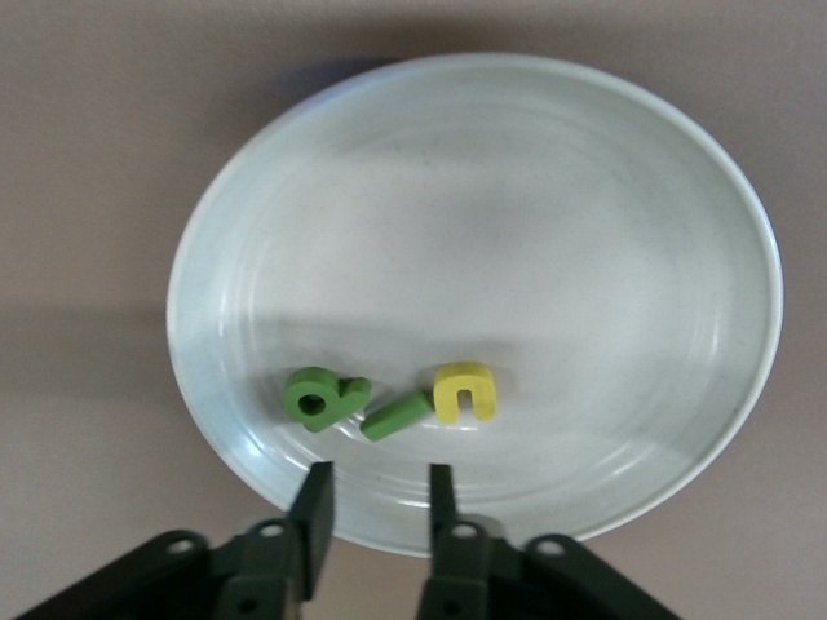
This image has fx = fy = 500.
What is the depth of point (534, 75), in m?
0.126
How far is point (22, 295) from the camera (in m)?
0.185
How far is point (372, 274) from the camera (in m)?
0.174
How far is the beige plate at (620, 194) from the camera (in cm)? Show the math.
Actual span ~ 18.9 cm
Edge pixels: (168, 336), (781, 268)
Span in pixels = sqrt((781 - 168)**2 + (336 - 268)**2) = 617 px
Distance = focal length * actual span / span in pixels = 500 * 18.9 / 617 = 15.3 cm
